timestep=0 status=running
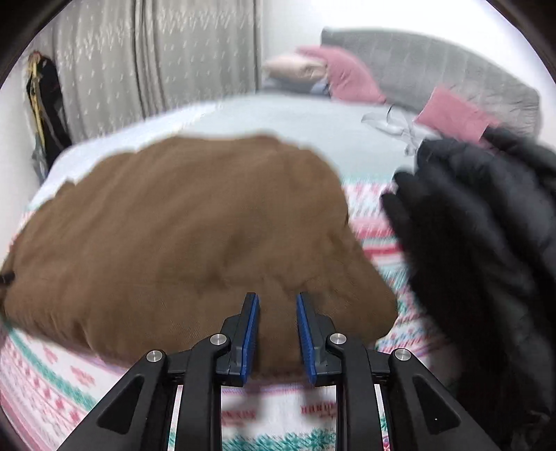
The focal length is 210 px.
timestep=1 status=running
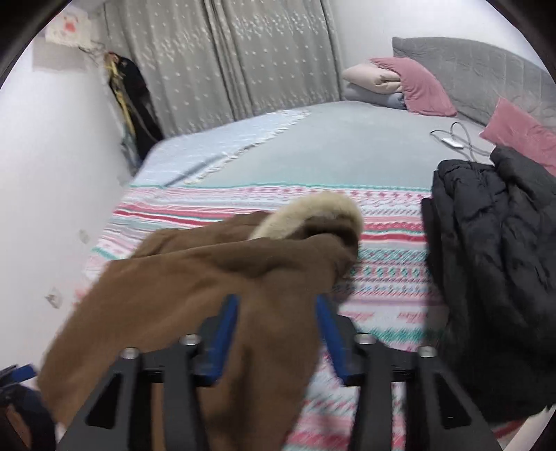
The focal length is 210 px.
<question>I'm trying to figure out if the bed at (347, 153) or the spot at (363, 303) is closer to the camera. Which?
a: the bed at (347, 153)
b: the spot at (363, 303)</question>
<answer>b</answer>
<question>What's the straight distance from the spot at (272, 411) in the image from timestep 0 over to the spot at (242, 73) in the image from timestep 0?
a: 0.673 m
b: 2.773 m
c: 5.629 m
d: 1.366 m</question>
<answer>b</answer>
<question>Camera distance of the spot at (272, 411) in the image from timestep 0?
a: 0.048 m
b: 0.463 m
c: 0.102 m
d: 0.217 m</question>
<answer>c</answer>
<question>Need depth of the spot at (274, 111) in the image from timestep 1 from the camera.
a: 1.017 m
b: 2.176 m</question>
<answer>b</answer>
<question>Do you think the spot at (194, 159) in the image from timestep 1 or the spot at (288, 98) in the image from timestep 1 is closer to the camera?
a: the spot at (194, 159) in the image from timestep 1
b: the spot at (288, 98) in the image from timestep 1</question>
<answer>a</answer>
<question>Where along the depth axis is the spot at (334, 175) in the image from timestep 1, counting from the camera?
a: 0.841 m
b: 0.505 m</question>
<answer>b</answer>
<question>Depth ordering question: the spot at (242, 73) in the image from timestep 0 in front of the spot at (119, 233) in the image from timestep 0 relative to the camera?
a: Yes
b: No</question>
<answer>b</answer>
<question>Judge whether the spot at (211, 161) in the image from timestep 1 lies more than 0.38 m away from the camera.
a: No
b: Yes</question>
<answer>b</answer>
